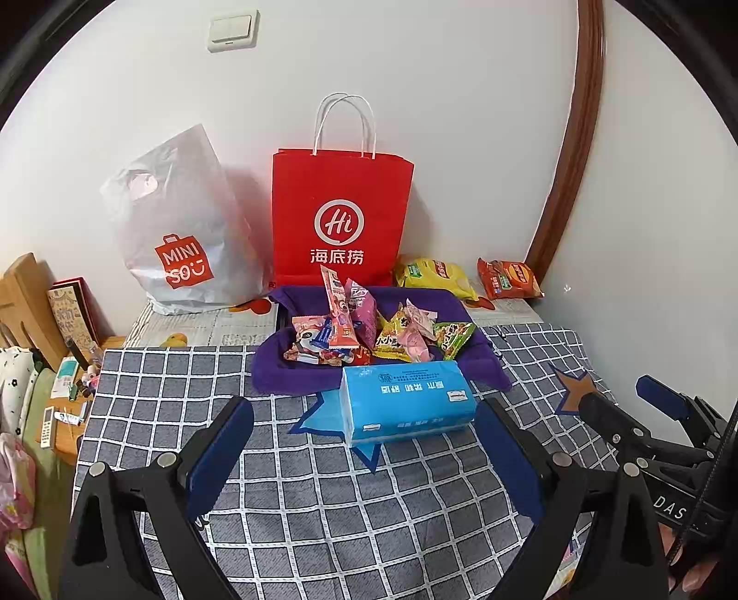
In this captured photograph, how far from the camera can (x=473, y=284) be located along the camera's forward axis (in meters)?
0.689

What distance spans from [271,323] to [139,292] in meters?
0.421

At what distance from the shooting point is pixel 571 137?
46.2 cm

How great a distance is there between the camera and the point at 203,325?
1.445 feet

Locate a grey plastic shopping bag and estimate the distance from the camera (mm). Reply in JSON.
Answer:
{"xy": [180, 230], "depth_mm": 352}

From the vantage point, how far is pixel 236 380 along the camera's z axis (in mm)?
358

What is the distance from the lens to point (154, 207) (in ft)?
0.999

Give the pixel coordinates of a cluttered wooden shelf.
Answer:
[41,324]

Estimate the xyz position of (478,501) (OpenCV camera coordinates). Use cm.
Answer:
(13.1, 20.8, 26.0)

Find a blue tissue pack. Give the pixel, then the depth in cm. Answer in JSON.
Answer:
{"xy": [405, 401], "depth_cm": 30.9}

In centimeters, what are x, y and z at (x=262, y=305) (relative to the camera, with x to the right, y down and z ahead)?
(-19.1, -2.9, 51.1)

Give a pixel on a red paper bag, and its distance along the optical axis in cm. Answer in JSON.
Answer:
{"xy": [338, 216], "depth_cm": 45.4}

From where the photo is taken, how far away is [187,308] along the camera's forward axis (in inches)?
17.92

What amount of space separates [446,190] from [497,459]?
59.7cm

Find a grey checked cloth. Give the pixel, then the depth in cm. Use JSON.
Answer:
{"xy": [322, 507], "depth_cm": 24.8}

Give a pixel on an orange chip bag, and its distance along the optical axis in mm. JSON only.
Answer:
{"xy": [507, 277], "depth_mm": 652}

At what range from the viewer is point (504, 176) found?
55.3 cm

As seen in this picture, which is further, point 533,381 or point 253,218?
point 253,218

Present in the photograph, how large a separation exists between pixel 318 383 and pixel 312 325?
0.300 ft

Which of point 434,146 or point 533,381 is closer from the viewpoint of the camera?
point 533,381

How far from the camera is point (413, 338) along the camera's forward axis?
0.414m

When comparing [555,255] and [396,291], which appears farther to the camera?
[555,255]

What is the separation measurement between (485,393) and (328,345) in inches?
9.88
